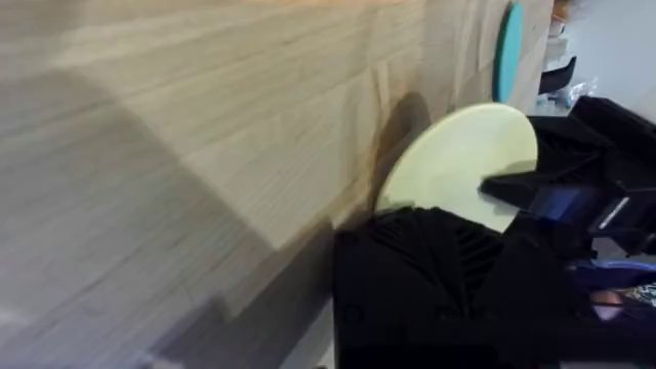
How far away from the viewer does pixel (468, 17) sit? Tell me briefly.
Along the camera's viewing axis, pixel (468, 17) is 11.2 inches out.
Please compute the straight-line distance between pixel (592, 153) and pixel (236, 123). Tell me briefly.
Measured in 3D, the distance from pixel (592, 153) to pixel (236, 123) is 9.5 inches.
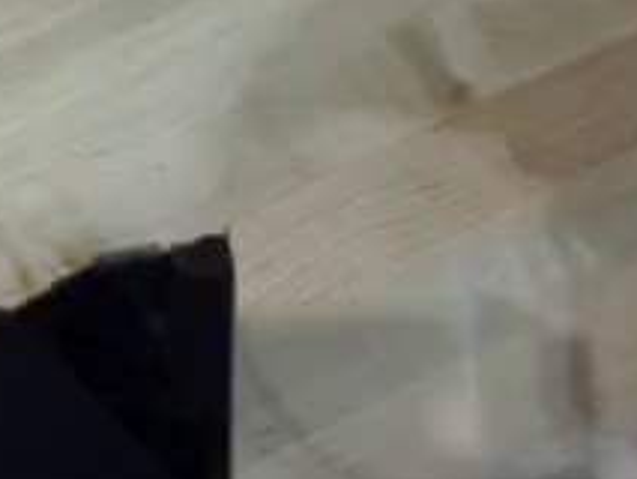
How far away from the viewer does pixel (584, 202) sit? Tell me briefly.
Along the camera's viewing axis, pixel (584, 202) is 18.3 inches out.
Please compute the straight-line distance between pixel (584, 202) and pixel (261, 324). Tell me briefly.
Measured in 3D, the distance from pixel (584, 202) to pixel (261, 324) is 5.7 inches.
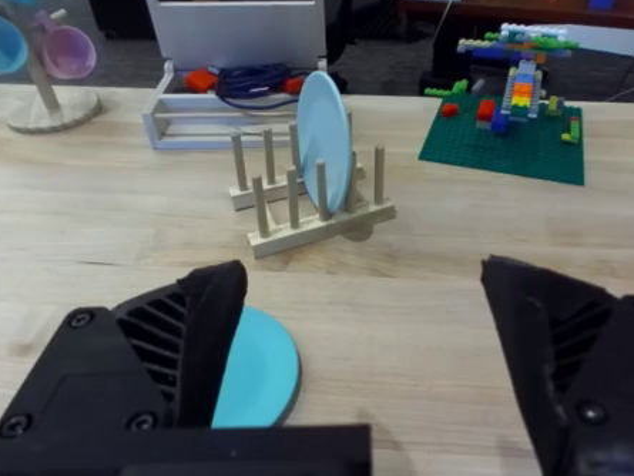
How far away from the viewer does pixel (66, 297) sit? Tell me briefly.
Along the camera's viewing axis, pixel (66, 297) is 15.9 inches out.
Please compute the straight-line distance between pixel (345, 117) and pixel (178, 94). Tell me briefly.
Measured in 3D, the distance from pixel (345, 117) to pixel (178, 94) is 9.9 inches.
